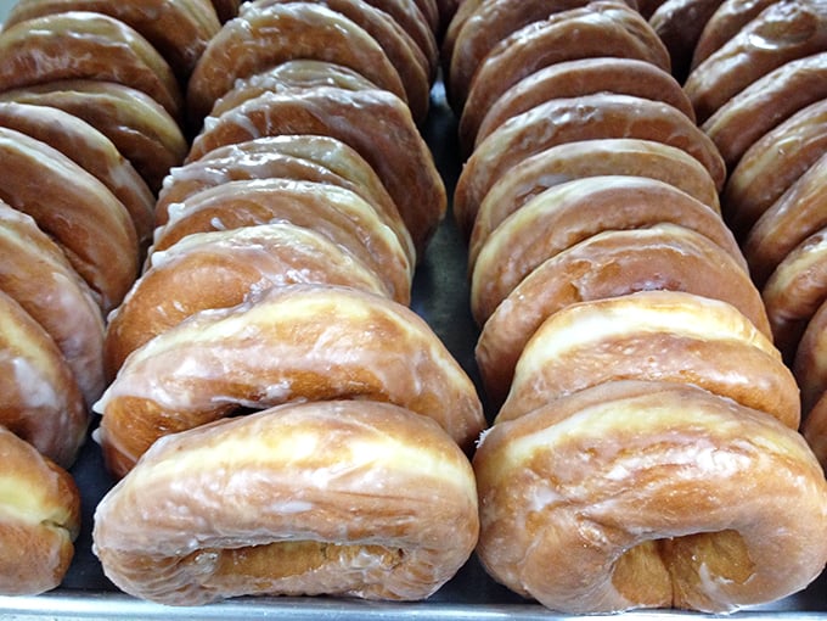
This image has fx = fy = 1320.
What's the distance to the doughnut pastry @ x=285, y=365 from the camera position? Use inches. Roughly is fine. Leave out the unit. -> 13
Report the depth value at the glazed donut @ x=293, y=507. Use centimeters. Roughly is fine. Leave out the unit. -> 31
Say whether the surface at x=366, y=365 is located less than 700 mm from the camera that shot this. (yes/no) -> yes
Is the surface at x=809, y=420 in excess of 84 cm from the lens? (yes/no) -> no
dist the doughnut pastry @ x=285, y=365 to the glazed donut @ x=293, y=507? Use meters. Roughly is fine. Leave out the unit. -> 0.04
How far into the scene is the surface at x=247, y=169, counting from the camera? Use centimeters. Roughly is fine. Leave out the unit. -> 42
